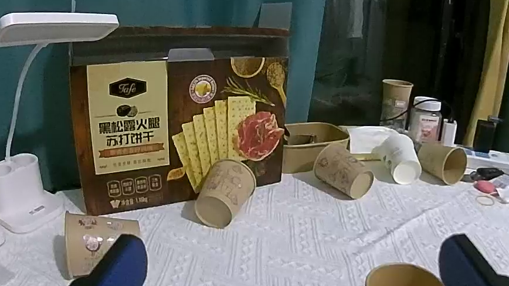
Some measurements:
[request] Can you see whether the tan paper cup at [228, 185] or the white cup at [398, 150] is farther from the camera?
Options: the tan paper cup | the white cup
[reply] the white cup
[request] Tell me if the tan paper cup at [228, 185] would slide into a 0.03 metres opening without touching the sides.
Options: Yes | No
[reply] No
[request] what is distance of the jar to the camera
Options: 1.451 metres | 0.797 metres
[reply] 0.797 metres
